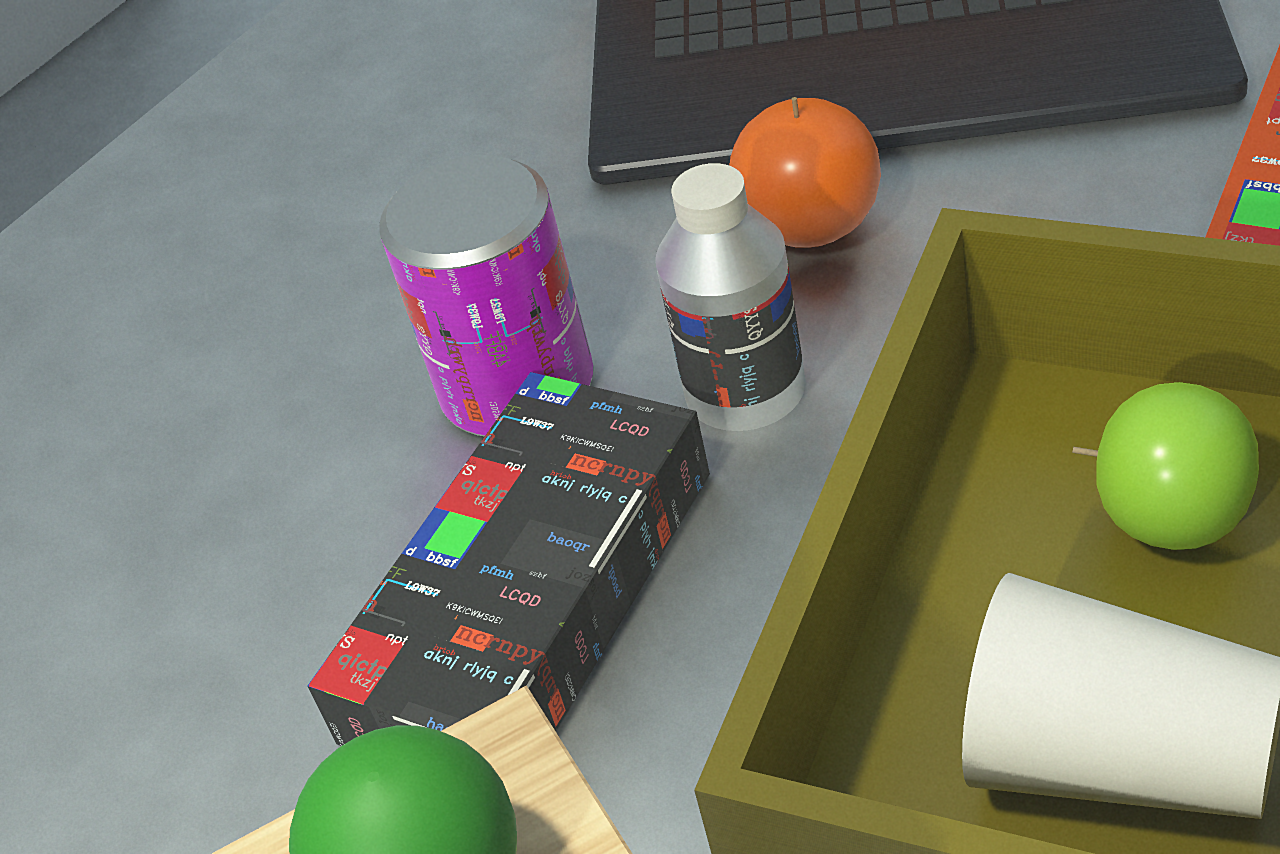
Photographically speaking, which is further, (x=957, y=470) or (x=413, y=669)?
(x=957, y=470)

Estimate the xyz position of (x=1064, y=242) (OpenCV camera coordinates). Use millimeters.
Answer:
(174, -76, 755)

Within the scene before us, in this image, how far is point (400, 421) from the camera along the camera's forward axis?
858 mm

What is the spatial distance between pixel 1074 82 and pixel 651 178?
219 mm

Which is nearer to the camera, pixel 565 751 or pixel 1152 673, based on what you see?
pixel 565 751

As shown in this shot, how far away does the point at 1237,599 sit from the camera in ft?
2.306

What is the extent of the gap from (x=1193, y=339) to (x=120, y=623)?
1.551 feet

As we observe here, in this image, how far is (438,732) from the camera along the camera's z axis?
46.2 cm

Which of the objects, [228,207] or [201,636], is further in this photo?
[228,207]

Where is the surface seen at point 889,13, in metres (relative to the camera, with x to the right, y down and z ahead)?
(0.135, -0.224, 0.998)

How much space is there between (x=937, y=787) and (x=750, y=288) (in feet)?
0.715

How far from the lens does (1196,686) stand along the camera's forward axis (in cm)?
60.0

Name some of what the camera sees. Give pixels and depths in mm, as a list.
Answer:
- box (519, 562): 728 mm
- can (484, 284): 768 mm

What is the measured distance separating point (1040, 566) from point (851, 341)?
6.28 inches

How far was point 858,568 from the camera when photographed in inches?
27.60

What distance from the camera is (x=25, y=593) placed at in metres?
0.821

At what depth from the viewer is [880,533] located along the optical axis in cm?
72.4

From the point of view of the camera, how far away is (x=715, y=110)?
0.965 metres
